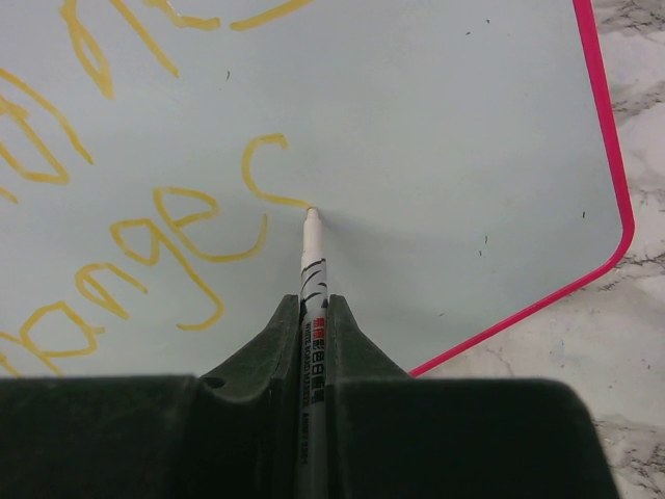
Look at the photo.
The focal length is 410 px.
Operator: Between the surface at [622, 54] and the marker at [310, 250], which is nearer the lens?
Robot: the marker at [310, 250]
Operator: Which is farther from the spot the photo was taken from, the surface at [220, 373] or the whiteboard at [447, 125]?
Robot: the whiteboard at [447, 125]
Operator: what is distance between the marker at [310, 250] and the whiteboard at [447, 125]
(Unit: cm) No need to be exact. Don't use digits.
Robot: eight centimetres
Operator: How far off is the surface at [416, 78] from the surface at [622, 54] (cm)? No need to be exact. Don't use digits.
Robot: eighteen centimetres
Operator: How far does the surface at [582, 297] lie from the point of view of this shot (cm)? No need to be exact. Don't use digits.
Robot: twenty-five centimetres
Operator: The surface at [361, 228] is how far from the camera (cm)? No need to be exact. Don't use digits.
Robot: nineteen centimetres
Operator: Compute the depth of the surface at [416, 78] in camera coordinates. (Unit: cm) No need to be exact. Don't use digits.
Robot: fifteen centimetres
